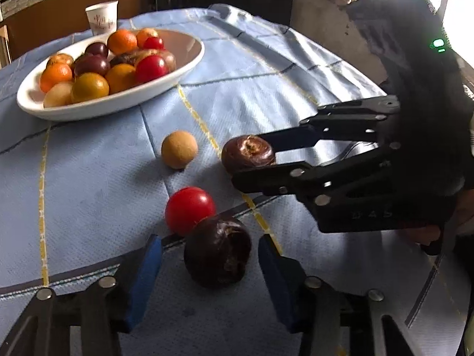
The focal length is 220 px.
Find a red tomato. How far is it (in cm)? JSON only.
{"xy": [189, 210], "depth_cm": 12.3}
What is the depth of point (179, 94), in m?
0.233
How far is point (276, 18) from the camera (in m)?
1.186
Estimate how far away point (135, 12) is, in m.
0.909
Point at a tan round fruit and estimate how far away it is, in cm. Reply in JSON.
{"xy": [179, 149], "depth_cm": 15.7}
